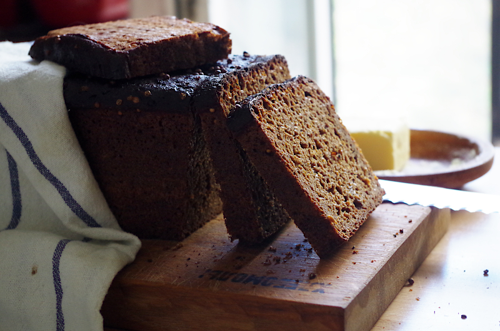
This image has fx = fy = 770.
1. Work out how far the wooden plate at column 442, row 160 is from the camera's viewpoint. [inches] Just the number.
25.6
